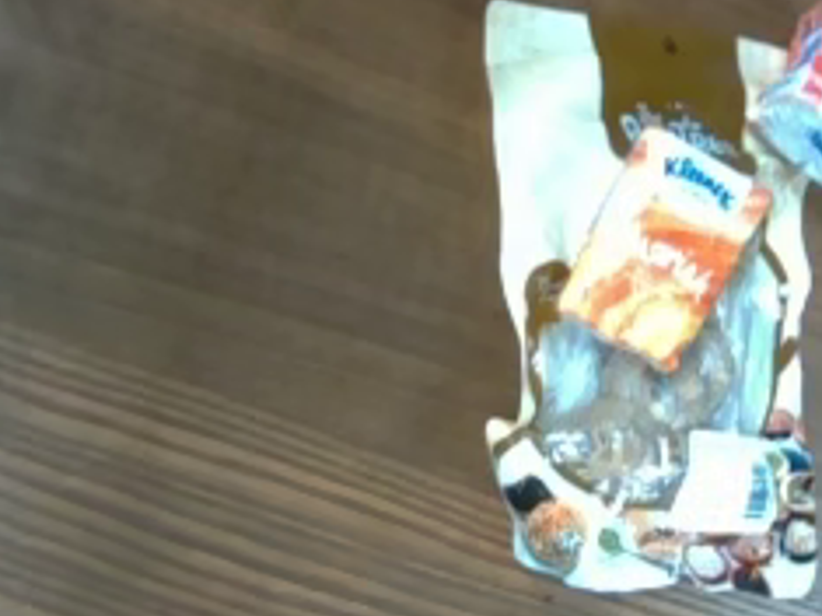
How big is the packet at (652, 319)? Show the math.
Real span ≈ 22.2 cm
Opposite edges: (652, 29), (652, 586)
Apparent span = 586 − 29 = 557 px
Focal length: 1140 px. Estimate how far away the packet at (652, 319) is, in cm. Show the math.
Distance from the camera = focal length × real span ÷ apparent span = 1140 × 22.2 ÷ 557 = 45.4 cm
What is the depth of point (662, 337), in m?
0.403
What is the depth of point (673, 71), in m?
0.455
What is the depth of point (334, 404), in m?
0.420
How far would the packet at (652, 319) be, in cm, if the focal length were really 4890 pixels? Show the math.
Distance from the camera = focal length × real span ÷ apparent span = 4890 × 22.2 ÷ 557 = 194.9 cm
